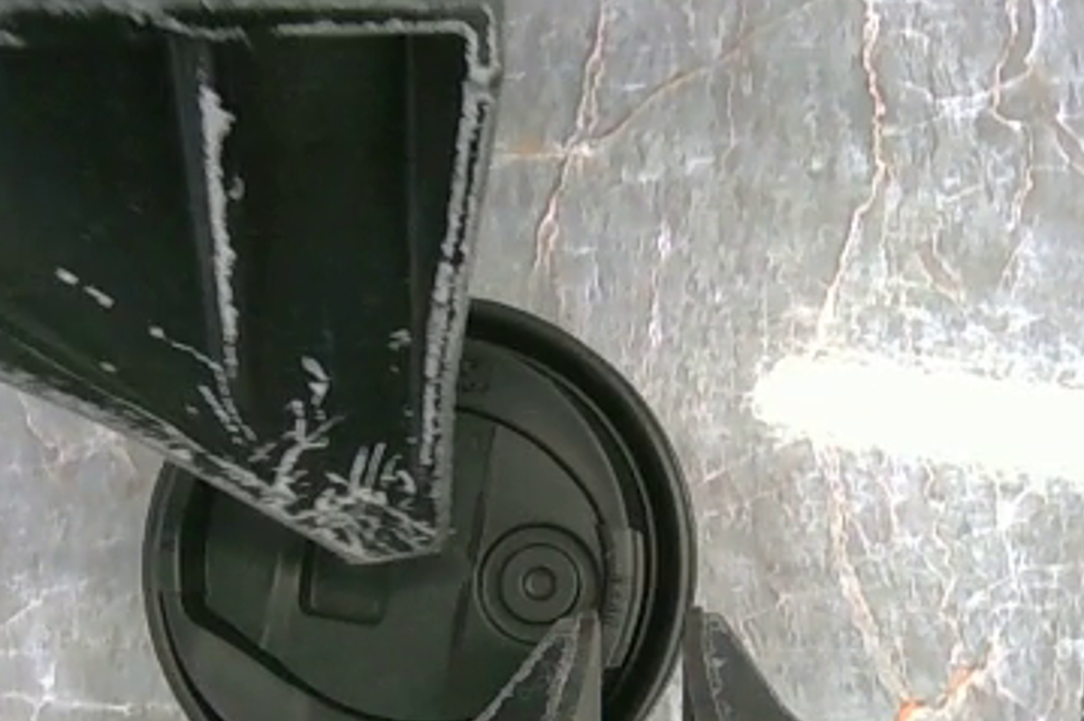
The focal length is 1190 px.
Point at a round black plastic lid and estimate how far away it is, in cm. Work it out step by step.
Position in the image: (321, 671)
Edges: (193, 717), (675, 459)
Span in pixels = √((675 - 193)² + (717 - 459)²) = 547 px
True span ≈ 8.2 cm
Distance = focal length · true span / span in pixels = 1190 · 8.2 / 547 = 17.8 cm
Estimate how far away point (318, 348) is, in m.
0.127
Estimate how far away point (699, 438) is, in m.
0.284
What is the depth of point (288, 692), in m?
0.175
